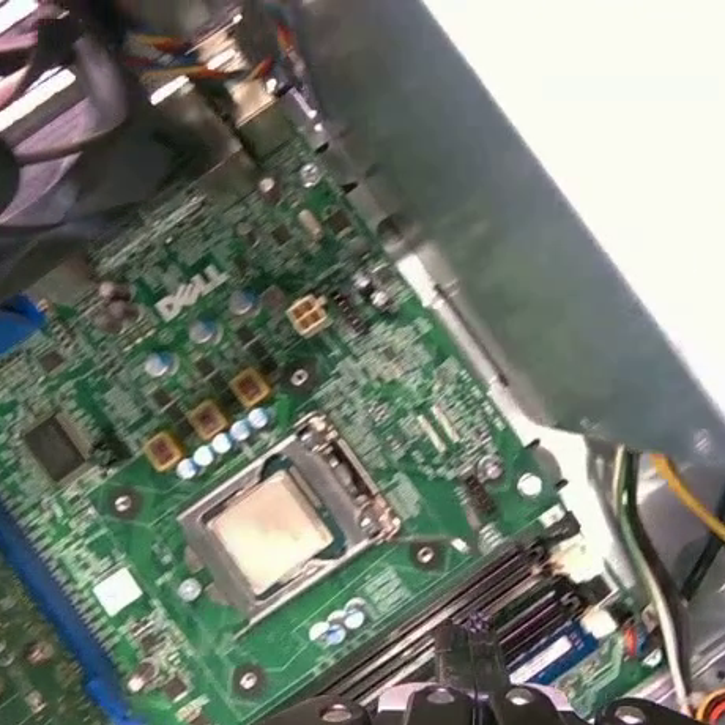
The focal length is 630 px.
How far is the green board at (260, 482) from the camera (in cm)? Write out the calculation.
True size: about 16.4 cm
Endpoints: (93, 262), (377, 636)
Size in pixels = sqrt((377 - 93)^2 + (636 - 262)^2) = 470 px
Depth = focal length * true size / size in pixels = 630 * 16.4 / 470 = 22.0 cm
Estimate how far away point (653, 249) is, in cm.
7.6
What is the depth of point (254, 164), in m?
0.204
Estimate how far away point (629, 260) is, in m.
0.076
